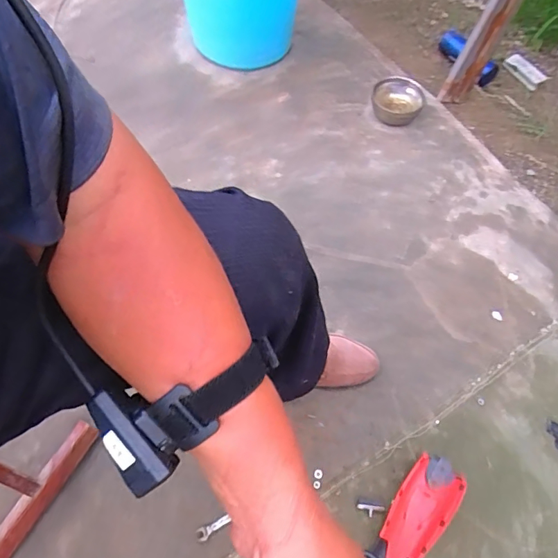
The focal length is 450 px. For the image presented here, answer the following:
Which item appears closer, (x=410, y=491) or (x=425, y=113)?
(x=410, y=491)

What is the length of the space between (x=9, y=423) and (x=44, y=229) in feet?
0.684

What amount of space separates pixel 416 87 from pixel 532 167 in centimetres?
32.9

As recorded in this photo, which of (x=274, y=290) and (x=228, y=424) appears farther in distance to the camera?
(x=274, y=290)

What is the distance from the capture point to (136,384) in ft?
0.898

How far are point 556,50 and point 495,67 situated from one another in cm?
20.4

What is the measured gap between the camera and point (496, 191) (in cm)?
96.4

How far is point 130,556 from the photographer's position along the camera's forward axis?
0.622m

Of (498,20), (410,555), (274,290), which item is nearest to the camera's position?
(274,290)

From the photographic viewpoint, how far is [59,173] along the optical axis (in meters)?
0.219

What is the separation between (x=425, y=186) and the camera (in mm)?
979

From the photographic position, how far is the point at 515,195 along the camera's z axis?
37.77 inches

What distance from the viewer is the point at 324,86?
118.1 centimetres

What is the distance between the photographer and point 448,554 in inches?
24.43

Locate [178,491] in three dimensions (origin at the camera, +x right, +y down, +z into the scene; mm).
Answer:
(-148, 315, 660)

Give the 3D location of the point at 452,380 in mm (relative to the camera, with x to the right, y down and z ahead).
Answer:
(303, 177, 760)

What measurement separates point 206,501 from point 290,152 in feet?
2.465

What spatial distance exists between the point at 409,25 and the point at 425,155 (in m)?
0.494

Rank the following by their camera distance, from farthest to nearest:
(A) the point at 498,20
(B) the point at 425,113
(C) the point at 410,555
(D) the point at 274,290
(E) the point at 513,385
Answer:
(B) the point at 425,113
(A) the point at 498,20
(E) the point at 513,385
(C) the point at 410,555
(D) the point at 274,290

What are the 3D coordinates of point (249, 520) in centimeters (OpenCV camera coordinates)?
(-1.7, 14.4, 26.2)

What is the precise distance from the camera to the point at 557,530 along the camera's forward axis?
64.5 centimetres

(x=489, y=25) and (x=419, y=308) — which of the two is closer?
(x=419, y=308)
